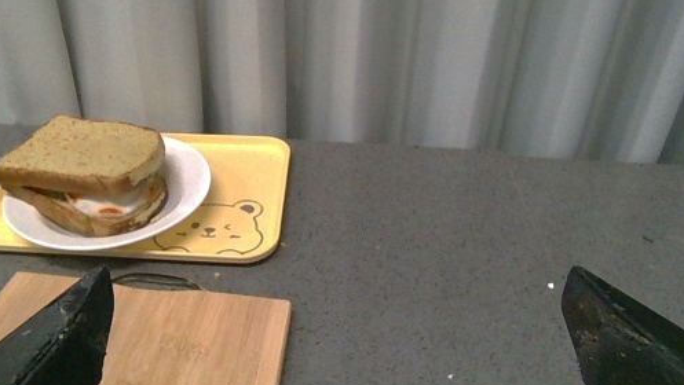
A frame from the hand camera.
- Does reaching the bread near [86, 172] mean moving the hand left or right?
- Left
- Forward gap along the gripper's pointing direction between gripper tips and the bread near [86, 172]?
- 33.8 centimetres
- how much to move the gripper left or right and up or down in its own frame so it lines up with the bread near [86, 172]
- 18.3 centimetres to the left, then 18.5 centimetres down
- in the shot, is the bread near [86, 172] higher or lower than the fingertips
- Higher
